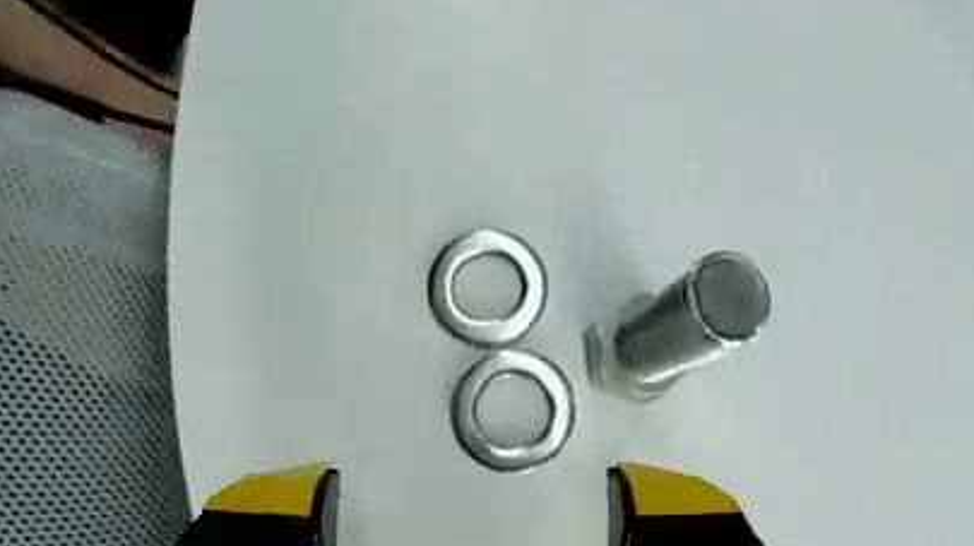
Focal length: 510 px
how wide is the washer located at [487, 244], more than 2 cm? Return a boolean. true
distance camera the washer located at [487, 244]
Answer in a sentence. The picture puts the washer located at [487, 244] at a depth of 16.2 cm.
